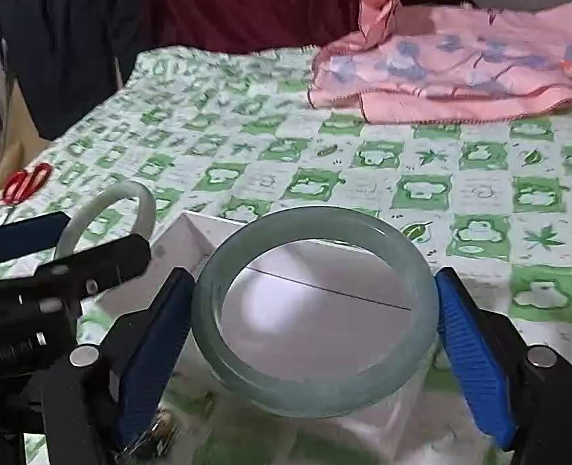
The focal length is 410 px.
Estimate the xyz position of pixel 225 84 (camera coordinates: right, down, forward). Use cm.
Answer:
(-8.7, -20.7, 54.4)

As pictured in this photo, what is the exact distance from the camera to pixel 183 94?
57.9cm

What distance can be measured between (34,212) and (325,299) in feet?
1.215

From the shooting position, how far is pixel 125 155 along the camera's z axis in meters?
0.469

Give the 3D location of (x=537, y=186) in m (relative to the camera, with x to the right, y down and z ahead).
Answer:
(0.196, -0.030, 0.275)

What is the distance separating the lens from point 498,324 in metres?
0.084

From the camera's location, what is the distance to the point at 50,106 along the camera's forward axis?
92.1 cm

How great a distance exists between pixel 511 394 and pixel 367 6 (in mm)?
564

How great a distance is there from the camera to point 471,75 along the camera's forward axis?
0.390m

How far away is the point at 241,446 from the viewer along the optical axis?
0.648 ft

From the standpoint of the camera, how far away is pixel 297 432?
19.8 cm

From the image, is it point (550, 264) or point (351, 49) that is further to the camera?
point (351, 49)

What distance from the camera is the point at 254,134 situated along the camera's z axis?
43.2cm

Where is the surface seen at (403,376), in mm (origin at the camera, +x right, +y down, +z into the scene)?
(29, 37, 96)

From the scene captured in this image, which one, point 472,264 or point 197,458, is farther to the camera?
point 472,264

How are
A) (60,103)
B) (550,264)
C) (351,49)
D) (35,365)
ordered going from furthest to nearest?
(60,103), (351,49), (550,264), (35,365)

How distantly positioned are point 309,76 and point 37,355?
483 mm

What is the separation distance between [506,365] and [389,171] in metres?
0.279

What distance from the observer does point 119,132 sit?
1.743 ft

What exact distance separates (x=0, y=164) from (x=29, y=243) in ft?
3.259

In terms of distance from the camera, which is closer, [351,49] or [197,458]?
[197,458]

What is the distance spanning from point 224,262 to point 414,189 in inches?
8.85

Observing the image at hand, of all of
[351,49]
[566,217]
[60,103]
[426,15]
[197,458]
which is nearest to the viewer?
[197,458]
